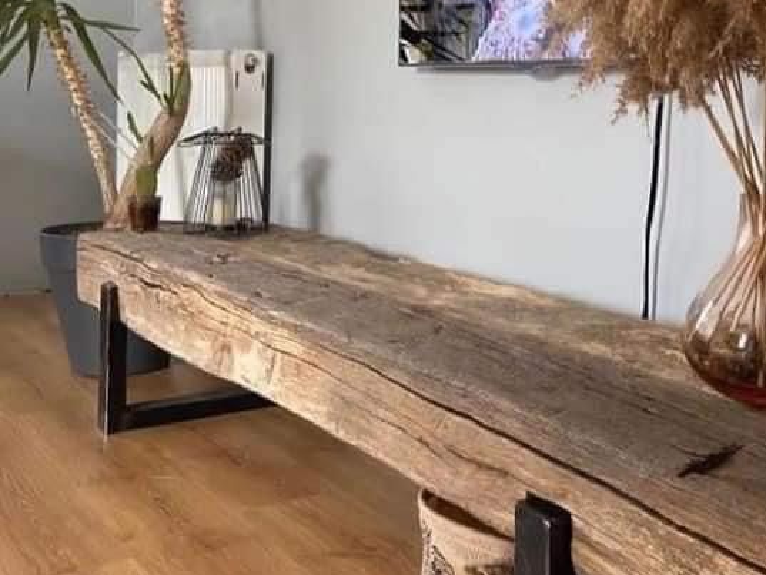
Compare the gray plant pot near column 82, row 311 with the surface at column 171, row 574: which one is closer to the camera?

the surface at column 171, row 574

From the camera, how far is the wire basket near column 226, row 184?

about 360 cm

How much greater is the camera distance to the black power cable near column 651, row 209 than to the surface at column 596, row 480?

about 71 cm

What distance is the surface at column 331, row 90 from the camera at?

about 370 cm

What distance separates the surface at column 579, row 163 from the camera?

about 294 cm

